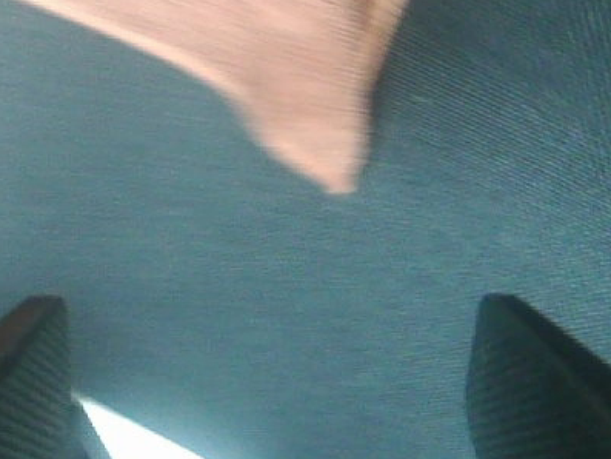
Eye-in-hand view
**I'm trying to tell which is farther from the camera, the spot at pixel (59, 10) or the spot at pixel (445, 375).**
spot at pixel (445, 375)

**Depth of the spot at pixel (513, 151) from the viewer, in millimeters? Number only.**
231

**distance from camera to the spot at pixel (285, 122), in millimeters? Number only.**
239

**Between the spot at pixel (285, 122) and the spot at pixel (59, 10), how far is it, in millimeters? Number only.**
78

**What's the camera's distance to the spot at pixel (196, 91), in millimeters? Number only.**
239

**Tell me if the spot at pixel (431, 259) is nearer to the camera than 500 millimetres.**
Yes

**What distance separates the spot at pixel (390, 257) from the camera, in millimeters? Number only.**
261

